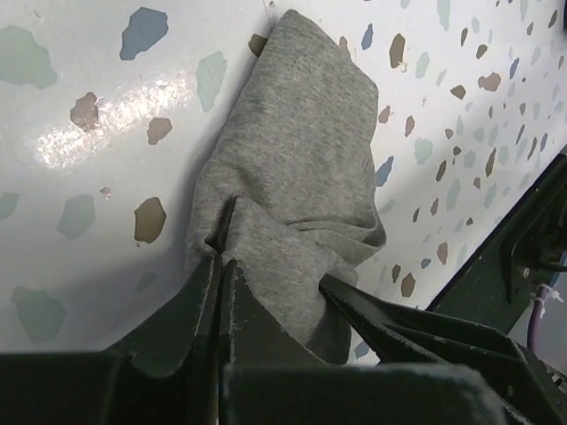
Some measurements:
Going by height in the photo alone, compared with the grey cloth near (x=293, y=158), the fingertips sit lower.
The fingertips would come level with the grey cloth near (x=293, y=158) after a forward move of 0.043 metres.
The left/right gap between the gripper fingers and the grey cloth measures 0.026 metres right.
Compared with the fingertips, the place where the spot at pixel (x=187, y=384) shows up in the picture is lower.
